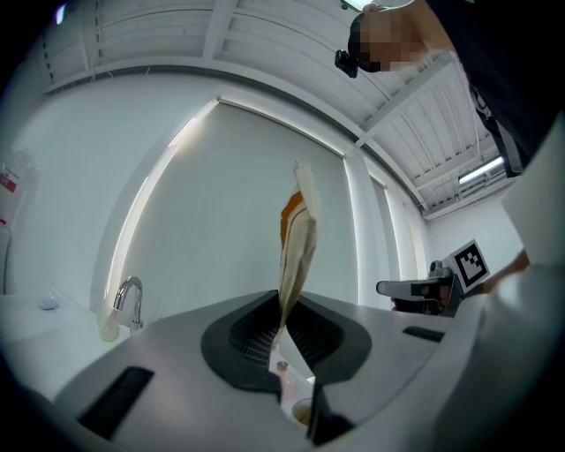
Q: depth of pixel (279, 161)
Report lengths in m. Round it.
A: 1.03 meters
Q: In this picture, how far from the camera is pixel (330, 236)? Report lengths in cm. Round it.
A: 102 centimeters
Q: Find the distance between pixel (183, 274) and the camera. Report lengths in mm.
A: 528 millimeters
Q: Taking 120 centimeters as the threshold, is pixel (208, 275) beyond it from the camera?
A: No
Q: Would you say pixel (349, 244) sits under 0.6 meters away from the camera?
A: No
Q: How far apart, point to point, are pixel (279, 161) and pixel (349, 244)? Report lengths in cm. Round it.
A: 92 centimeters
